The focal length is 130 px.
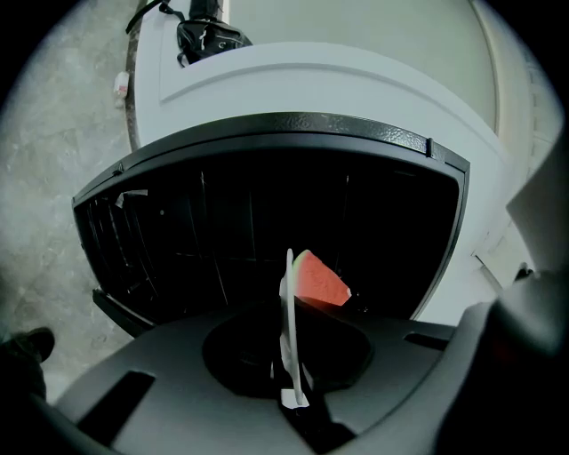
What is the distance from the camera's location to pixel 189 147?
10.4 cm

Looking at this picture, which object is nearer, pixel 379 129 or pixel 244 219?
pixel 379 129

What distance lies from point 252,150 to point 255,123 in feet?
0.08

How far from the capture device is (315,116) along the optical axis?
0.304 ft

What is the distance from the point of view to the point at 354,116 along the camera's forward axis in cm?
9.1

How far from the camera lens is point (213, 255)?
1.614 feet

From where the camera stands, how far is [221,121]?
0.317 feet

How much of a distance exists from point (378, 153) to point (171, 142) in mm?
207

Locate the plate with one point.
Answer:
(289, 311)

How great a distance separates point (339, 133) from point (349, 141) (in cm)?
1.2

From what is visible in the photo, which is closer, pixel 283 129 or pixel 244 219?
pixel 283 129

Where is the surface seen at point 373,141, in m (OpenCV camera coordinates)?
(0.081, -0.079, 0.096)

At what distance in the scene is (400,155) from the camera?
0.10 metres

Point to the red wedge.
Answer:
[319, 279]

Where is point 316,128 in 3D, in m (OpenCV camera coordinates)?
(0.027, -0.085, 0.096)

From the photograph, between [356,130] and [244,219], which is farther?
[244,219]

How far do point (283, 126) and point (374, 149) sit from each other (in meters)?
0.08

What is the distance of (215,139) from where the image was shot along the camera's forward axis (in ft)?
0.34

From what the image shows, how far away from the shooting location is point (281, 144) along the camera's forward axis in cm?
10.2
